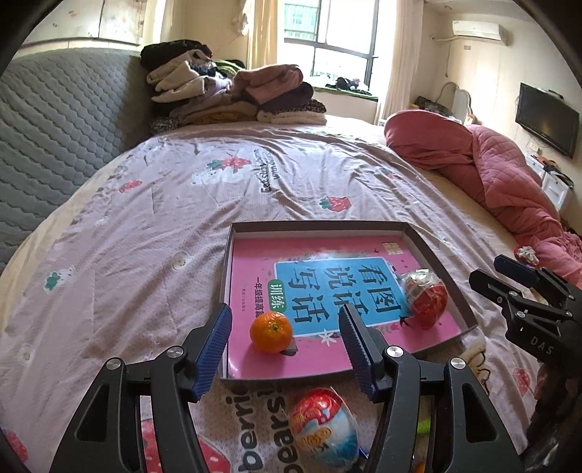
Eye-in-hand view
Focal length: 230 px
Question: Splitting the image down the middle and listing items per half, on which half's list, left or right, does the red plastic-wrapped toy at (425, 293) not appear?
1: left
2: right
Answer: 1: left

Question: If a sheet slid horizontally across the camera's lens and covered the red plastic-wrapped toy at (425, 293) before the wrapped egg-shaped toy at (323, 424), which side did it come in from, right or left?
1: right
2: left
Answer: 1: right

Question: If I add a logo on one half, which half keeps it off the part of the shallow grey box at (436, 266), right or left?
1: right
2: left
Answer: 2: left

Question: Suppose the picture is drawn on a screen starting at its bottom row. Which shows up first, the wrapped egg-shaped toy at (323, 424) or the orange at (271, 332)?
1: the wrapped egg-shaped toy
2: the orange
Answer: 1: the wrapped egg-shaped toy

